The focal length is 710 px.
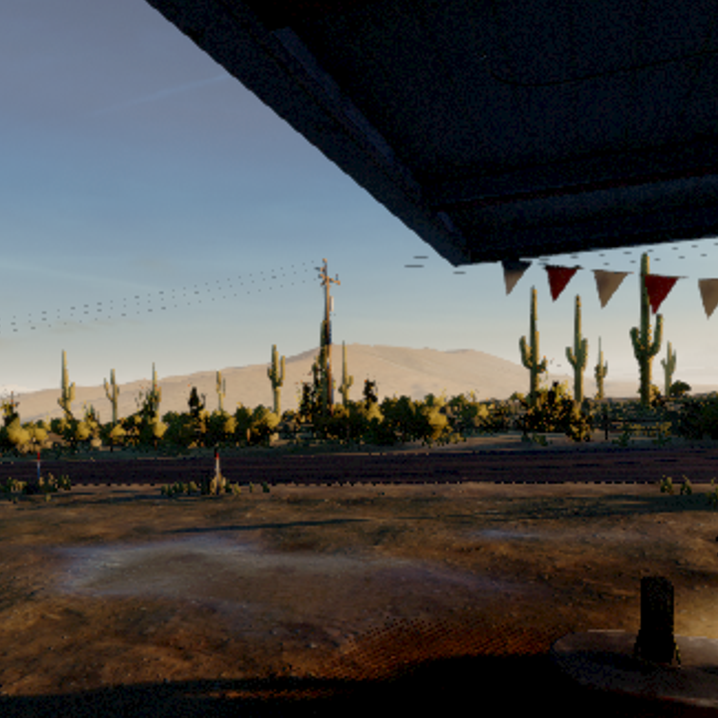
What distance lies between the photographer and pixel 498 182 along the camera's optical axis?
6.29m

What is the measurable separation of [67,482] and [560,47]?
1883cm

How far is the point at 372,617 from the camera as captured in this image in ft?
25.2

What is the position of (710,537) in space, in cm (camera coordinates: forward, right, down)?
(1075, 512, 273)

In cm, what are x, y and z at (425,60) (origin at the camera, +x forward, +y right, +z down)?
(418, 33, -159)

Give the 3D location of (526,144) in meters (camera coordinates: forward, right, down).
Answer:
(5.69, 1.21, -1.54)

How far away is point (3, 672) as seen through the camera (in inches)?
240

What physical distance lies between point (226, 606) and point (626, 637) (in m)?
4.42

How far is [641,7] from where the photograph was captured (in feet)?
12.6

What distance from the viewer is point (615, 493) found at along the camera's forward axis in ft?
48.5

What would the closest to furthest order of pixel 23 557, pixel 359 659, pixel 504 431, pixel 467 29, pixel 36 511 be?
pixel 467 29, pixel 359 659, pixel 23 557, pixel 36 511, pixel 504 431

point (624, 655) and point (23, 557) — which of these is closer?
point (624, 655)

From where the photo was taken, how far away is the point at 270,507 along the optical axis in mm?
15127

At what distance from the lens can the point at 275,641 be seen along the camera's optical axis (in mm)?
6917

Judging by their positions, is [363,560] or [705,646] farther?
[363,560]

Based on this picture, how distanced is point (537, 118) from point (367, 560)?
6956mm

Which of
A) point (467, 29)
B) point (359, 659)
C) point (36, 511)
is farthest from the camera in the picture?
point (36, 511)

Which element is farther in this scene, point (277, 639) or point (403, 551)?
point (403, 551)

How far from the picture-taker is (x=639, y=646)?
5.72m

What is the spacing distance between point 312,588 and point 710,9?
23.5 ft

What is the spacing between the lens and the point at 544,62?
434 cm

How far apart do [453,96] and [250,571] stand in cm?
726

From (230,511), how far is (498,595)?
783cm
